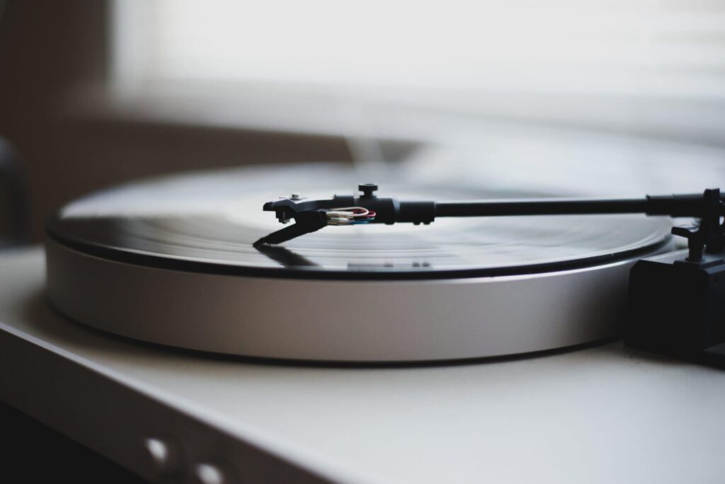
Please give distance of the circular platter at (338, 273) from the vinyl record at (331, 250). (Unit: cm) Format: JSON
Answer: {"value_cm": 5.7}
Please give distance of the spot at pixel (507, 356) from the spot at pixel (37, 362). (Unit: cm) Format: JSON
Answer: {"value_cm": 22.0}
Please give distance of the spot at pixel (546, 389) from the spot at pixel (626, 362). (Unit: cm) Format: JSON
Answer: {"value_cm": 5.3}
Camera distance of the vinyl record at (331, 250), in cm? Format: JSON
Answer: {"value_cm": 60.0}
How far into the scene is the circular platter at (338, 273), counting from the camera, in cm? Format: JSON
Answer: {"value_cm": 54.4}
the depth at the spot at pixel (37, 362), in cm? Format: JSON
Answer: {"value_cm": 57.8}
